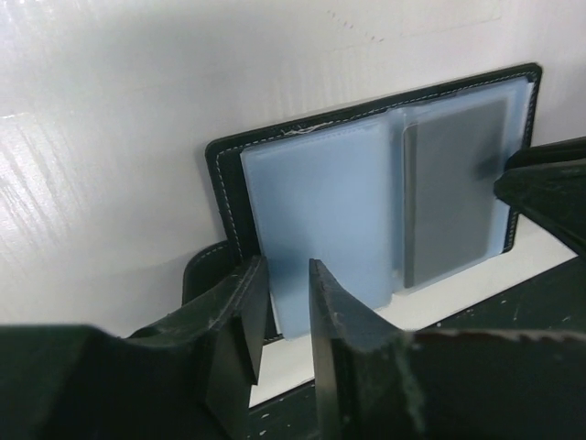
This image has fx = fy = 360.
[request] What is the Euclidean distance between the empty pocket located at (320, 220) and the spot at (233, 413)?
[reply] 8.5 centimetres.
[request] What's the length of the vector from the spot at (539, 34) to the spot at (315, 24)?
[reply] 11.0 centimetres.
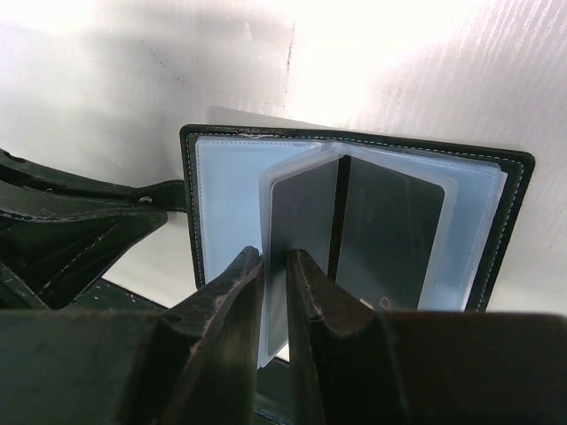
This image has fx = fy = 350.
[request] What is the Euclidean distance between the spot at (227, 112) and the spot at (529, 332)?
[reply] 17.3 centimetres.
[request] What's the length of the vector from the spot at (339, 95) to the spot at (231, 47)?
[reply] 5.9 centimetres.
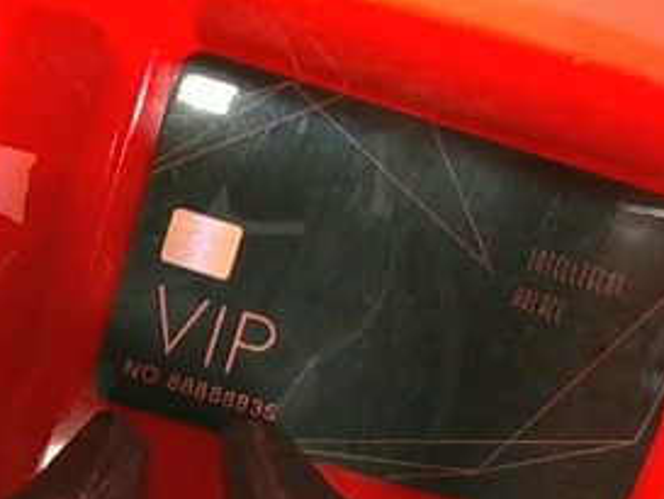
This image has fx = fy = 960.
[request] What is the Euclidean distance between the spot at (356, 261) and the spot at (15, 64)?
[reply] 6.6 centimetres.
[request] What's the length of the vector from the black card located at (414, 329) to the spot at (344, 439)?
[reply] 2.0 centimetres.
